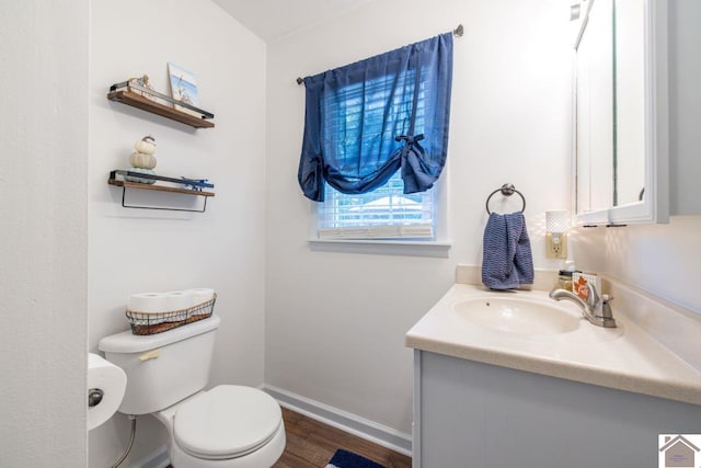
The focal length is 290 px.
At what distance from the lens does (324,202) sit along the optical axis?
1.83 m

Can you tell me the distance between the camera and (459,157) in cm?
147

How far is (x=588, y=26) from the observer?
104cm

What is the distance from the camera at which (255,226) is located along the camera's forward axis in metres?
1.98

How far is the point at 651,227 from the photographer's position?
34.1 inches

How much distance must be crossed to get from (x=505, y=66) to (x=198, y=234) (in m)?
1.80

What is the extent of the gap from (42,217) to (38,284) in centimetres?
9

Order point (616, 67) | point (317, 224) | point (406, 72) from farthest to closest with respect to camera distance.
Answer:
point (317, 224) → point (406, 72) → point (616, 67)

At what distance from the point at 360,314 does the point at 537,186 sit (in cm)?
111

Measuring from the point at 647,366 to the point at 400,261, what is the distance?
1.06 metres

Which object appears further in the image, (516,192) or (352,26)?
(352,26)

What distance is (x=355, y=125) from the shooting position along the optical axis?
1.67 m

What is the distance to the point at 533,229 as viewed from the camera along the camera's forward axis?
132cm

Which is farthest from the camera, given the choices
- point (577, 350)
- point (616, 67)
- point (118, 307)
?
point (118, 307)

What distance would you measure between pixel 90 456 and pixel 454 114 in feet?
7.37

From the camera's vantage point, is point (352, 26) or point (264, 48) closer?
point (352, 26)

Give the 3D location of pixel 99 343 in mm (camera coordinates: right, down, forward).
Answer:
(-1030, 449, 1176)

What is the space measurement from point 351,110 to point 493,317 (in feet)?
4.32

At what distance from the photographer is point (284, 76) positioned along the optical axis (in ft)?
6.44

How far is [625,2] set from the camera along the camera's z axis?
0.74m

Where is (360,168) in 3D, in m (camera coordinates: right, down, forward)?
(0.06, -0.37, 1.62)

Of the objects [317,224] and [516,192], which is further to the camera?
[317,224]

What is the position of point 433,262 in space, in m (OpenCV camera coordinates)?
(0.44, 0.15, 1.51)
